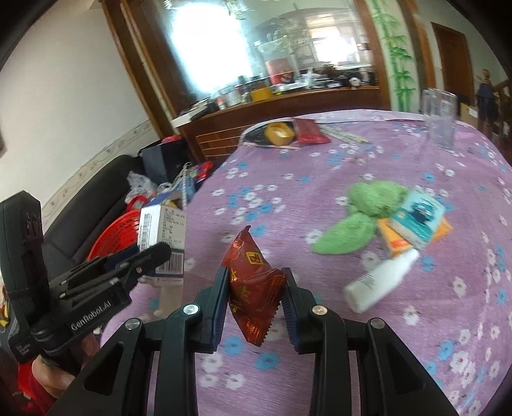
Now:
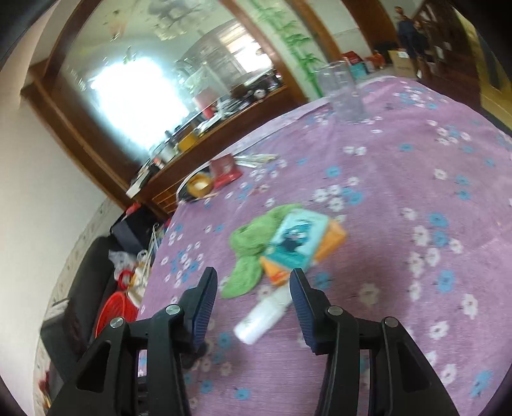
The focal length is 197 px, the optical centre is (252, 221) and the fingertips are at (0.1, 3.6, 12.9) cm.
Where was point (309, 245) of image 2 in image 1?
[434, 224]
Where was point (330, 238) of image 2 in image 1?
[442, 228]
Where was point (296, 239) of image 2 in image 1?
[424, 214]
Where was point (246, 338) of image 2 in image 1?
[362, 303]
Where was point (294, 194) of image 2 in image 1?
[393, 179]
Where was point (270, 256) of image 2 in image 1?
[401, 220]
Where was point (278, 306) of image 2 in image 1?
[396, 275]
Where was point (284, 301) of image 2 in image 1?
[402, 272]
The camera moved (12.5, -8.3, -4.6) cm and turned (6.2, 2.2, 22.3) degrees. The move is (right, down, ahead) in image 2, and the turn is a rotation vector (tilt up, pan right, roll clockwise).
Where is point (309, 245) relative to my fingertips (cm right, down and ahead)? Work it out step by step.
Match in image 1: (434, 224)
Lens distortion: too large to triangulate
Depth by eye ≈ 20.4 cm
Right of the camera ≈ 6.2 cm
Down from the camera ≈ 2.6 cm
From the fingertips = (right, down, depth) - fingertips = (6.2, 2.6, 20.4) - (0.1, 3.6, 12.9) = (6.1, -1.0, 7.5) cm
Would closing now pinch that exact spot? no
